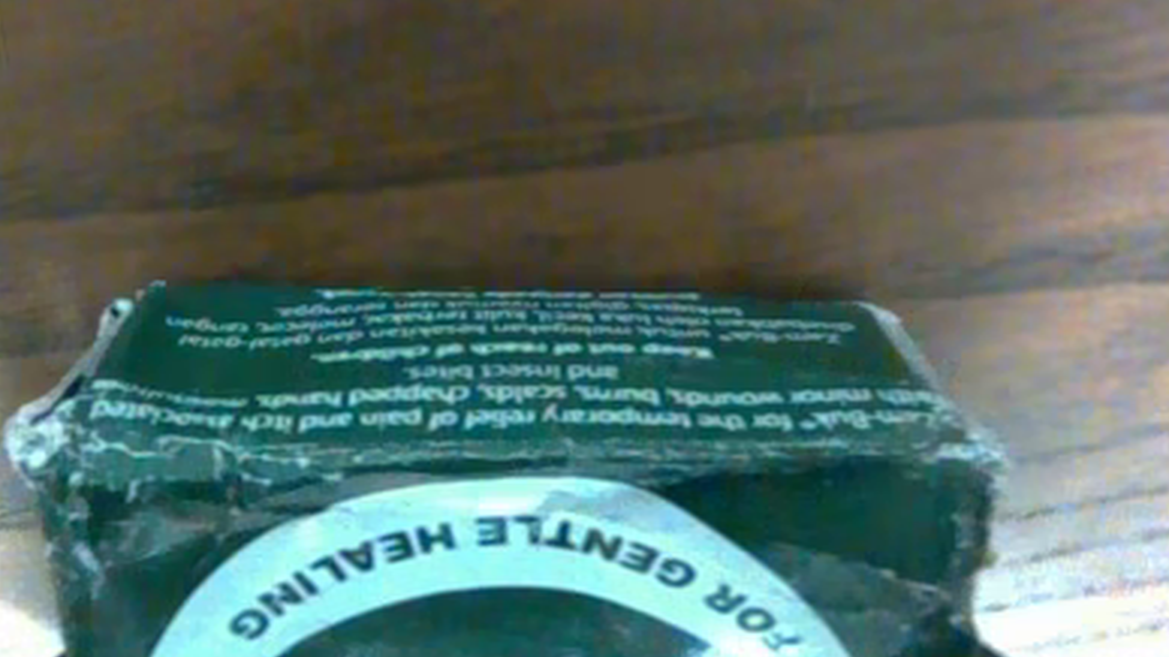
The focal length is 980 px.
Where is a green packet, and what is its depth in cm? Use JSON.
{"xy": [516, 553], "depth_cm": 6.1}
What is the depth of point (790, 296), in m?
0.083
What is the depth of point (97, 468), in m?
0.061
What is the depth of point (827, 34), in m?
0.075
